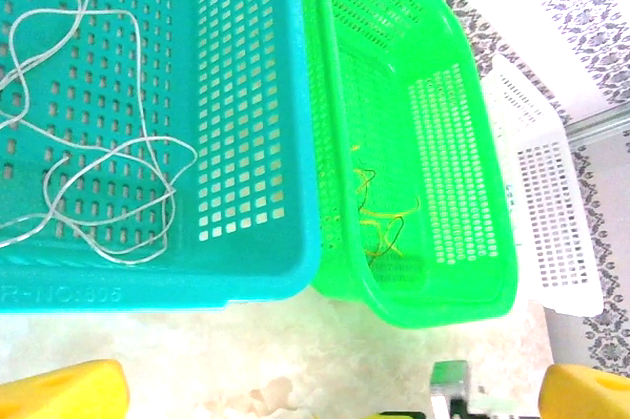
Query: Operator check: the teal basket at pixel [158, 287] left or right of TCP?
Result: left
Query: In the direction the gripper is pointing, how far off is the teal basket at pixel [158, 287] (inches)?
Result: 2.9 in
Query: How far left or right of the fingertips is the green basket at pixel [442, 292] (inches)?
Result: 5.0 in right
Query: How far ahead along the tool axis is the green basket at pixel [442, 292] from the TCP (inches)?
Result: 13.0 in
